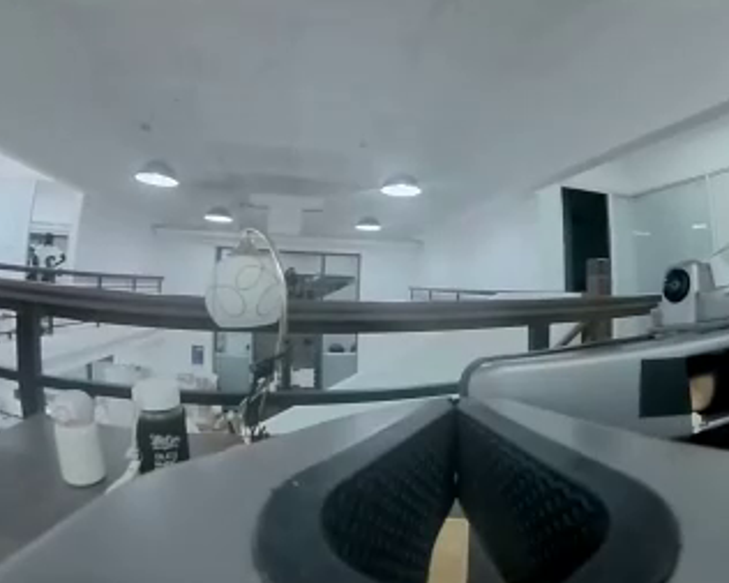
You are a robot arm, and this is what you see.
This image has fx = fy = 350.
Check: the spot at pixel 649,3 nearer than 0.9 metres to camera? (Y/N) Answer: N.
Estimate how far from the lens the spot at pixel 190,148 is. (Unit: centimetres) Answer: 494.7 centimetres.
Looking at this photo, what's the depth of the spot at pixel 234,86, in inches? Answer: 143.1 inches.
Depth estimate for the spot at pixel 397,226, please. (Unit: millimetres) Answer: 6014 millimetres.
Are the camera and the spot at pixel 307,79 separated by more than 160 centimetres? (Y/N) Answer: Y.
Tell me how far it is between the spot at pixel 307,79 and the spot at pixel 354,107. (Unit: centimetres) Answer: 67.6 centimetres.
